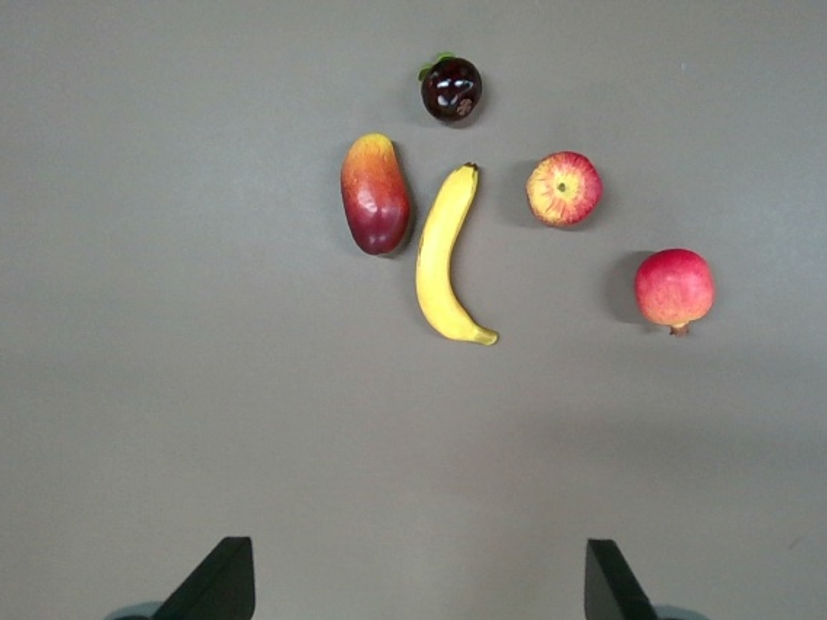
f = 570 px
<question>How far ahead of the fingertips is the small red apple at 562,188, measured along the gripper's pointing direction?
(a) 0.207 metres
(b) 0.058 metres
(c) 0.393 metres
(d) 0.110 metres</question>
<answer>(c)</answer>
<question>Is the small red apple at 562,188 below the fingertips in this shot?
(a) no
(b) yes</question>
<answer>(a)</answer>
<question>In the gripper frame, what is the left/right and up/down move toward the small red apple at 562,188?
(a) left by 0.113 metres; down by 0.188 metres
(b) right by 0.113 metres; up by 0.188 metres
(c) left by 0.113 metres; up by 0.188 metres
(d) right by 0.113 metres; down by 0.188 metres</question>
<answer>(b)</answer>
